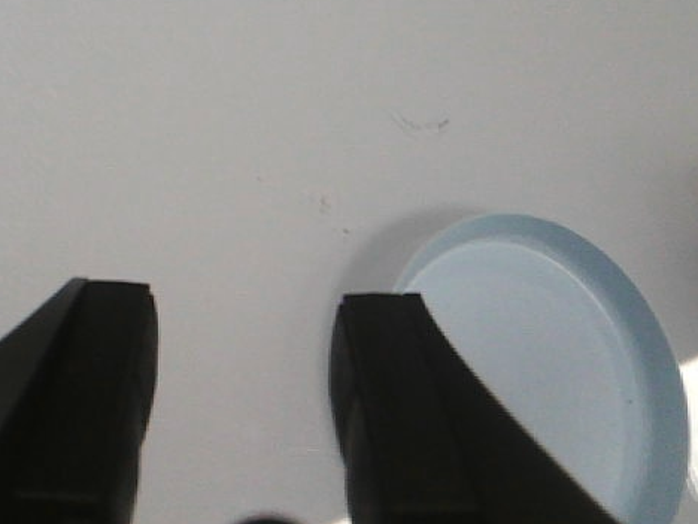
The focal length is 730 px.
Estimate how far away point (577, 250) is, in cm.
40.8
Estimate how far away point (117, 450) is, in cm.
8.3
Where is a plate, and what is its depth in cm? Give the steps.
Location: (536, 308)
Edges: (457, 224), (685, 468)
Apparent span = sqrt((685 - 457)**2 + (468 - 224)**2) = 334 px
Real span ~ 17.9 cm
Distance from the camera = focal length * real span / apparent span = 730 * 17.9 / 334 = 39.1 cm
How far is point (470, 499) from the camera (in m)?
0.074
